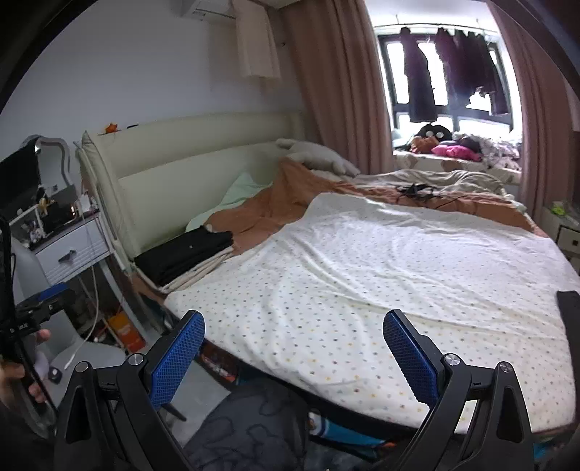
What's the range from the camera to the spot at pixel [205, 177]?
122.9 centimetres.
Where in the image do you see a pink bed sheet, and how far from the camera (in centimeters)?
Not found.
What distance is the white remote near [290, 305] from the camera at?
White remote not visible.
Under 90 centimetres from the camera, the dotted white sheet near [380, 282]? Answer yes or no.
Yes.
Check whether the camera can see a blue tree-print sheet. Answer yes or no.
No.
